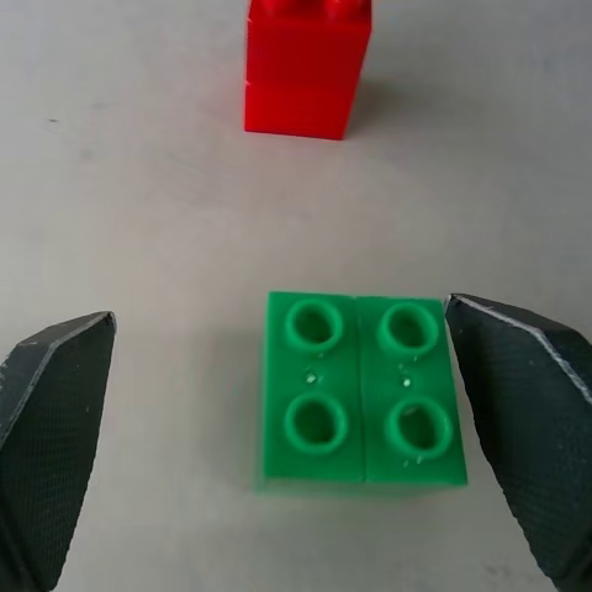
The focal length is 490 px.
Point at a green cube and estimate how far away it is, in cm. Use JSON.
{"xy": [360, 403], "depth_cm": 8.4}
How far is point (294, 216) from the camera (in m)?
0.133
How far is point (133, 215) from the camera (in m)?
0.134
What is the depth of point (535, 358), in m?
0.072
